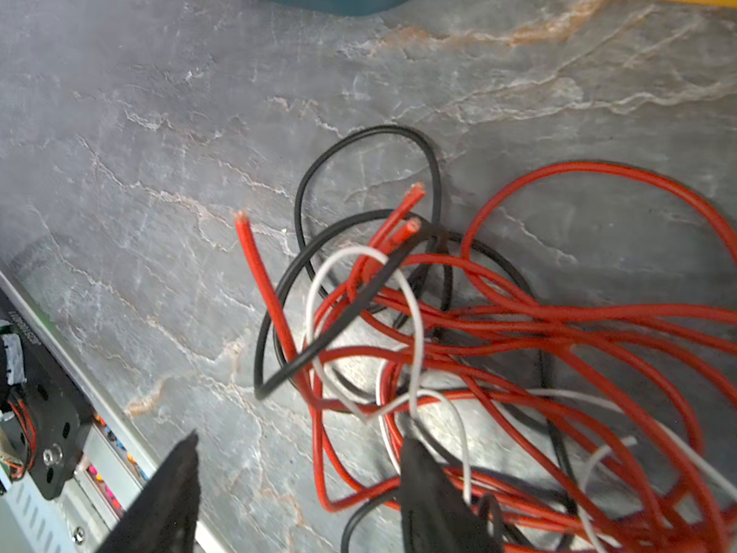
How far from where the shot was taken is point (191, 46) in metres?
0.216

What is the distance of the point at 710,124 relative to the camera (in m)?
0.143

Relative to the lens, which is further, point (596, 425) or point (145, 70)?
point (145, 70)

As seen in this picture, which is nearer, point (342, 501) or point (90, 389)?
point (342, 501)

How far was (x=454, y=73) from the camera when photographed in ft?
0.550

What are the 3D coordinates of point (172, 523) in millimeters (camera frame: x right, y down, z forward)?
(-39, 46, 81)

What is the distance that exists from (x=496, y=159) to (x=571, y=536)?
0.407 ft

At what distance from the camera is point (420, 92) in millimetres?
172

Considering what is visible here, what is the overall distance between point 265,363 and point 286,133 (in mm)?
108

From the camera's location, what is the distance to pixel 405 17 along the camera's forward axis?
174 millimetres

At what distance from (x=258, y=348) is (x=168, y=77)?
0.540 ft

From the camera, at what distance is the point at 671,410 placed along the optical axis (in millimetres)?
151

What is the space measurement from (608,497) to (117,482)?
0.257 metres

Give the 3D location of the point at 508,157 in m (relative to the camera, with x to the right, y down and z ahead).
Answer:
(0.051, -0.043, 0.163)

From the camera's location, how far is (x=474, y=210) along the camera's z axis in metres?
0.168

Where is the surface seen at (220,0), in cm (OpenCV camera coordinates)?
(-8.4, -14.8, 20.8)

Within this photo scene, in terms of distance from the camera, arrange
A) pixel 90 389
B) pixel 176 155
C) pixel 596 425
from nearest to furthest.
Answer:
1. pixel 596 425
2. pixel 176 155
3. pixel 90 389

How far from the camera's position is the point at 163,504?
0.252ft

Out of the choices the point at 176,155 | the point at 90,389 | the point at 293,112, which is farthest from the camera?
the point at 90,389

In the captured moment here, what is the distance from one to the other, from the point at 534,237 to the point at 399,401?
0.077 metres

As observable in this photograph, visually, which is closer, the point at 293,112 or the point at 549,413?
the point at 549,413

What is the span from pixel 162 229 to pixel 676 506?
0.247m

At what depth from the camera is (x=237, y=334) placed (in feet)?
0.687
